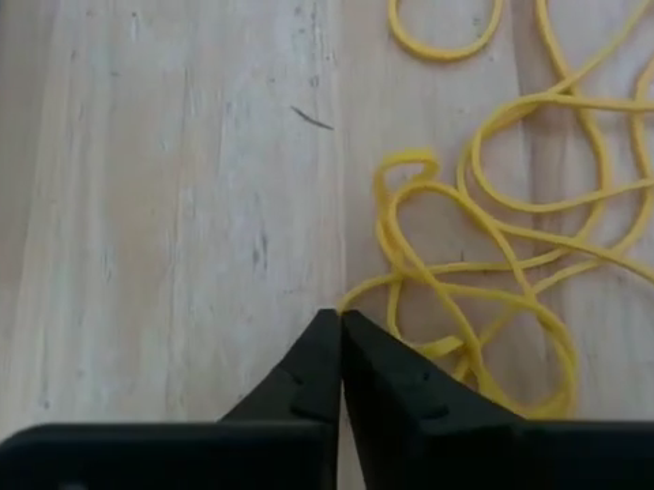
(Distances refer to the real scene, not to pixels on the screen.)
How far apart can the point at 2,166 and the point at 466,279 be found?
0.449ft

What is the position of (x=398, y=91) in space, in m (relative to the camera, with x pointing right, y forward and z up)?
(0.020, 0.127, 0.044)

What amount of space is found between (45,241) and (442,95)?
0.121 metres

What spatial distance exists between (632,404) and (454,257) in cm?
5.5

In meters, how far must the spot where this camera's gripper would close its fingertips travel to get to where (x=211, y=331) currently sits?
0.035

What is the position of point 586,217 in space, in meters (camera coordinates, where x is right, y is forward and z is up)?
(0.069, 0.121, 0.007)

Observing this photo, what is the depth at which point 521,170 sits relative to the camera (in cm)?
12.4

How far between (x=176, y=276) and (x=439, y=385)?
0.078 meters

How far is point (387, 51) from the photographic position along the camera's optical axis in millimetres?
130

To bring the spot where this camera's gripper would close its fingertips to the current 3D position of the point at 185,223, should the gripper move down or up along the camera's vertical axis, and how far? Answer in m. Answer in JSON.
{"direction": "up", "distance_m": 0.026}

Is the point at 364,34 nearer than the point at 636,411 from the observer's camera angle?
No

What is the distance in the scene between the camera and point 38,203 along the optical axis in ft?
0.403

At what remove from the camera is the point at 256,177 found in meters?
0.124

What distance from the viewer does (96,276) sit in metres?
0.119

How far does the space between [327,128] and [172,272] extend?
0.059m

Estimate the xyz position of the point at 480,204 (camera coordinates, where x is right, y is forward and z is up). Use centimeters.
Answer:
(4.1, 12.2, 1.1)

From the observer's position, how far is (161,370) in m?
0.114

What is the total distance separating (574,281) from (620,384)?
0.089ft

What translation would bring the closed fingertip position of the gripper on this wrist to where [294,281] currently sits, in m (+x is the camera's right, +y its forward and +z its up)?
(-0.012, 0.008, 0.011)

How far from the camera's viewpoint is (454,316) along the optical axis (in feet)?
0.376

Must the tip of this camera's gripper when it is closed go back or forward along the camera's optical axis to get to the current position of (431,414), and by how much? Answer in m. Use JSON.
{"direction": "back", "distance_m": 0.050}

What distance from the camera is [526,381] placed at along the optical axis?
114 millimetres

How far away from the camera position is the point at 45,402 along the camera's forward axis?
0.373ft
